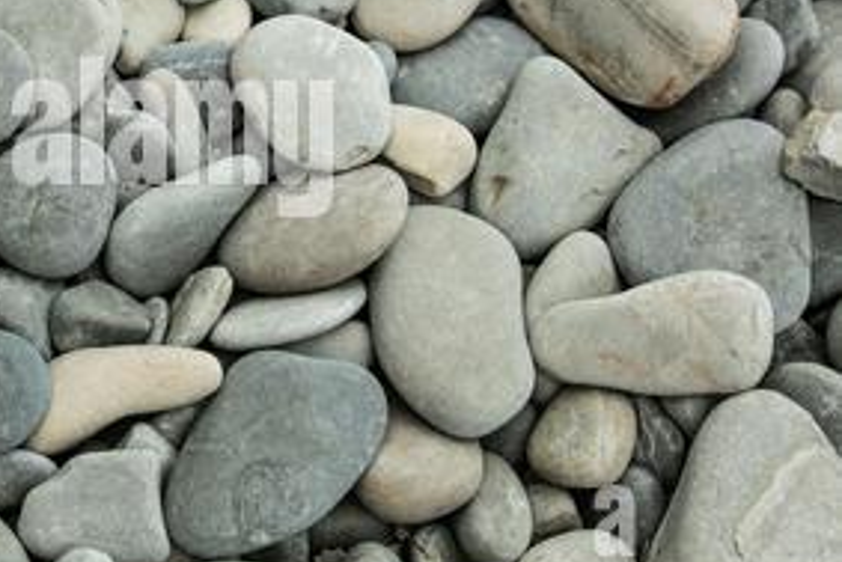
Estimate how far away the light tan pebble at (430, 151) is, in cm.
91.3
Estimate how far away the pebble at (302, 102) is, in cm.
90.9
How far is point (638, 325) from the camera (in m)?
0.874
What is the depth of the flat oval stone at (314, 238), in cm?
89.0
